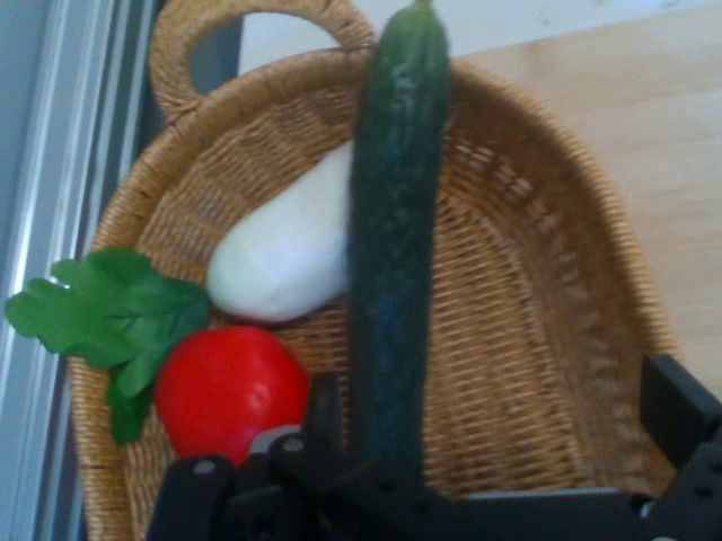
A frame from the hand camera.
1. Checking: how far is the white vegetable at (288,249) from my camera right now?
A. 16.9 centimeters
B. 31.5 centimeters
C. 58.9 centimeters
B. 31.5 centimeters
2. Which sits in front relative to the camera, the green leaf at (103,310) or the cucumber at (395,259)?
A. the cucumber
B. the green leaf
A. the cucumber
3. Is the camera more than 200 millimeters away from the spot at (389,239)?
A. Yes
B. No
A. Yes
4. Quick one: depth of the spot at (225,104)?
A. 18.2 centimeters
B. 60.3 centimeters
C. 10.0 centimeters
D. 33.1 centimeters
D. 33.1 centimeters
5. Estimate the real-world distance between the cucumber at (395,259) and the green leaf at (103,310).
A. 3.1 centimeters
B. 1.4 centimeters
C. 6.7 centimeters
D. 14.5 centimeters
D. 14.5 centimeters
